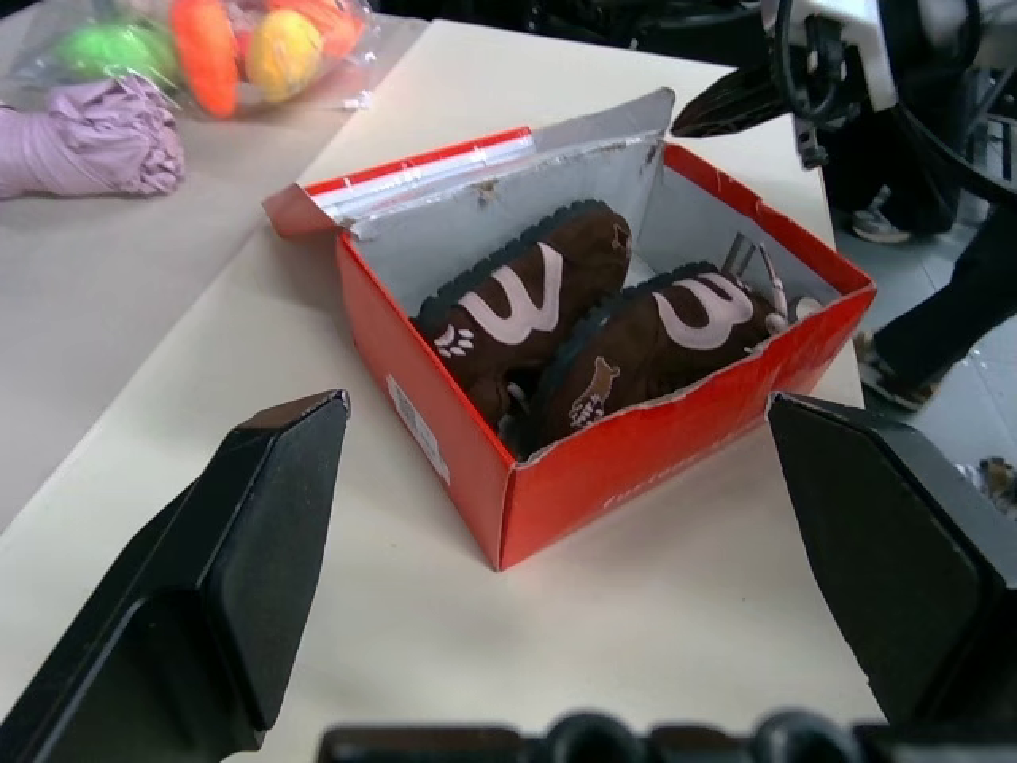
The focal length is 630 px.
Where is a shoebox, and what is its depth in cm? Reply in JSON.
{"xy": [421, 218], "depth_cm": 26.7}
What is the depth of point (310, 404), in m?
0.092
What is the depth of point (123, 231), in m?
0.358
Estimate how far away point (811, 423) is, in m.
0.092
